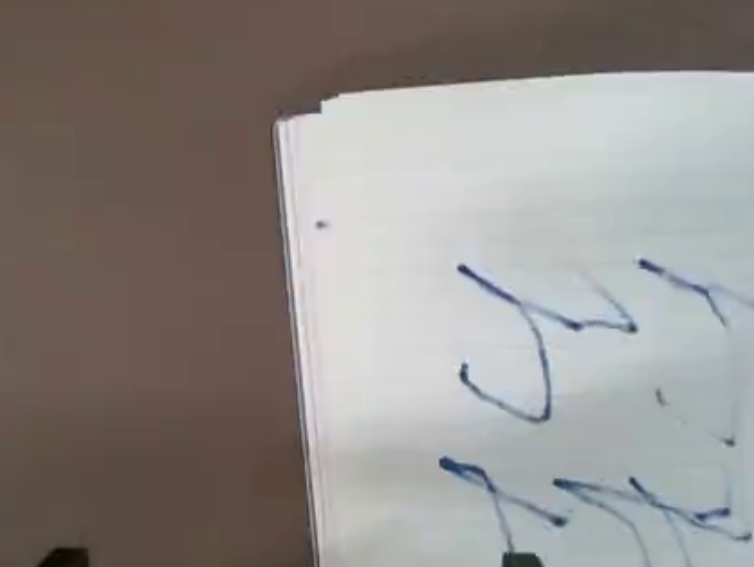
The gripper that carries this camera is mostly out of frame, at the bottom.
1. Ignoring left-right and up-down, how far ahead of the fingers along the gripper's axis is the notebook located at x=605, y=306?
0.065 meters
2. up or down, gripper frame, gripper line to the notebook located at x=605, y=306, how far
up: 0.052 meters
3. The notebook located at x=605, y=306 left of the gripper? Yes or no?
no
